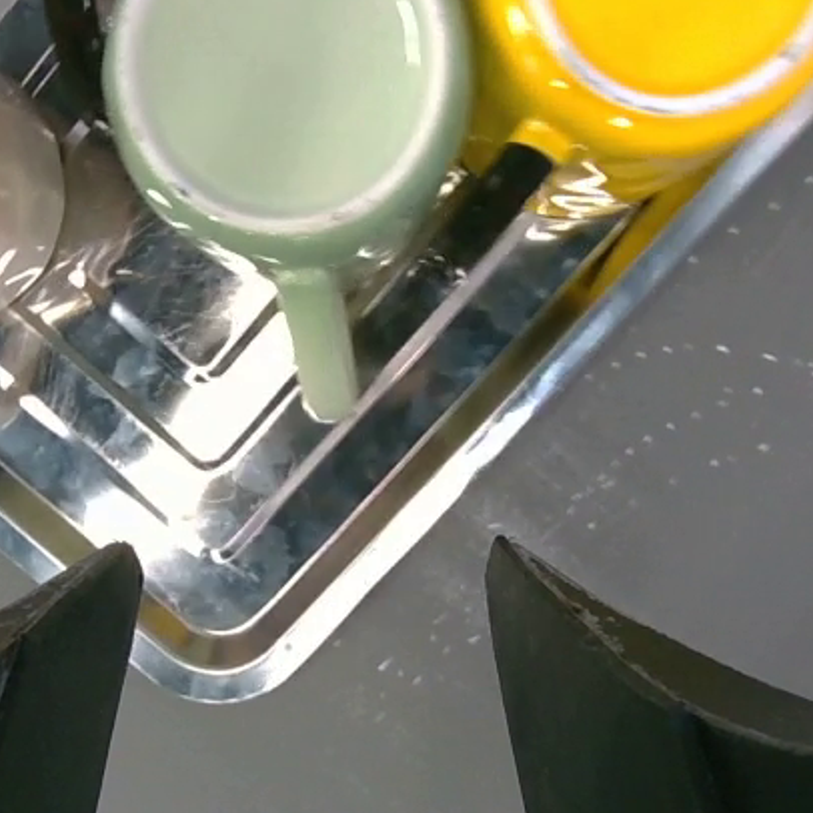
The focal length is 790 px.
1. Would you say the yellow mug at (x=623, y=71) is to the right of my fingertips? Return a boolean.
true
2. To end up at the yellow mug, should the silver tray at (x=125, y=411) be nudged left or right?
right
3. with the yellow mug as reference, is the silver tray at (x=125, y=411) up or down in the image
down
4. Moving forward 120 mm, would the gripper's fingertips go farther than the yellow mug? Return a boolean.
true
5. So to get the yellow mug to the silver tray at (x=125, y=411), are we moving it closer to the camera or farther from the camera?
farther
